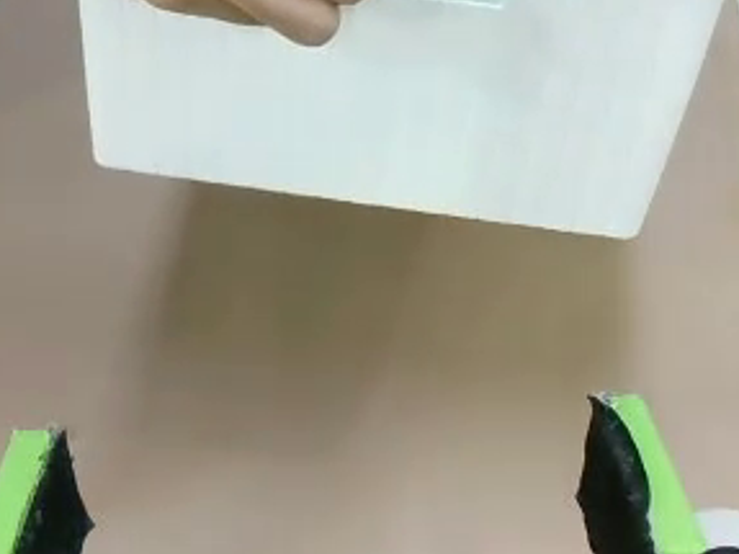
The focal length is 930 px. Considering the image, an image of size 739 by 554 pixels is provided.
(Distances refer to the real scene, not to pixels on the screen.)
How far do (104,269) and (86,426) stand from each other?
10.7 centimetres

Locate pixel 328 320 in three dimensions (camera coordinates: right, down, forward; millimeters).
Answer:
(-24, 26, 547)

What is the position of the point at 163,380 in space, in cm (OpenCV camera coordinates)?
(-11.6, 6.0, 52.5)

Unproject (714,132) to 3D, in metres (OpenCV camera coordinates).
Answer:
(0.247, -0.096, 0.630)

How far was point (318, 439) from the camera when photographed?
1.666 ft

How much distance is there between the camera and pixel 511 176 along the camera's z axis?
40.2cm

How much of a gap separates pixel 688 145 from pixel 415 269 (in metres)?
0.218

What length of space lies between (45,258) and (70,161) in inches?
3.19

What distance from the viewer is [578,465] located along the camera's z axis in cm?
50.1

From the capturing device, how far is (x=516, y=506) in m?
0.488

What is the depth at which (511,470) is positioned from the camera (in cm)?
49.9

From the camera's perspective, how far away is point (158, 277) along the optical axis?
56.2cm

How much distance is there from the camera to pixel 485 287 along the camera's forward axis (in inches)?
22.08

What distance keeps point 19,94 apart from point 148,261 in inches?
7.41

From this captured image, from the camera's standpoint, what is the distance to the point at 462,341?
541mm

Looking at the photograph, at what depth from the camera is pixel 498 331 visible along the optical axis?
0.546 metres
